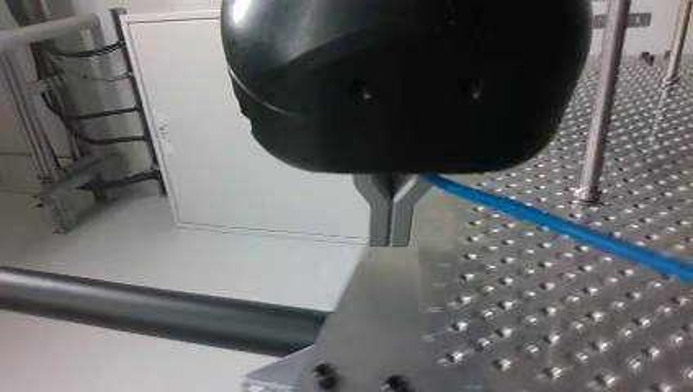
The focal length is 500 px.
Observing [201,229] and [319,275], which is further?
[201,229]

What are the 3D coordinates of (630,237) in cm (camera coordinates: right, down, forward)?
(16.3, 1.5, 29.3)

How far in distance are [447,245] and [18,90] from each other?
175.0 cm

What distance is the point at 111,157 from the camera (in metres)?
1.929

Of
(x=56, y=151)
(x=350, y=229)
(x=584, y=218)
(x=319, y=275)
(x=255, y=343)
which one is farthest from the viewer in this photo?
(x=56, y=151)

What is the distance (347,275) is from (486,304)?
1192 mm

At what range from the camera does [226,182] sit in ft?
5.252

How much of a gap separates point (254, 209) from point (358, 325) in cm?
142.5

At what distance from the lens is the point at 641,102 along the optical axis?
0.519m

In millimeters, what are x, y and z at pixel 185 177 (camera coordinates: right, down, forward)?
(-549, -113, 1638)

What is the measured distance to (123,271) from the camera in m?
1.530

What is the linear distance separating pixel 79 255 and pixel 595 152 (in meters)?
1.689

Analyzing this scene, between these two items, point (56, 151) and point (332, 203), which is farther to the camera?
point (56, 151)

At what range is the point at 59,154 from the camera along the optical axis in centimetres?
183.4

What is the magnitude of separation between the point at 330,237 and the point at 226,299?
4.204 feet

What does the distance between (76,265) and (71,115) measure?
575 millimetres

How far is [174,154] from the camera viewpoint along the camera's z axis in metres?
1.607

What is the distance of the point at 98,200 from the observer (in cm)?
196.8

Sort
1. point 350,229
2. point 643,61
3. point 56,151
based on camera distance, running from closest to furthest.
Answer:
point 643,61, point 350,229, point 56,151

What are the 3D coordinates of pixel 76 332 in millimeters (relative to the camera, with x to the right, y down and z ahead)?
(-732, 321, 1322)

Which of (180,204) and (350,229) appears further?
(180,204)

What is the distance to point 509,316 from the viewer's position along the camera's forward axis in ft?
0.780

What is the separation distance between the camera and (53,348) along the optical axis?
127.6 centimetres
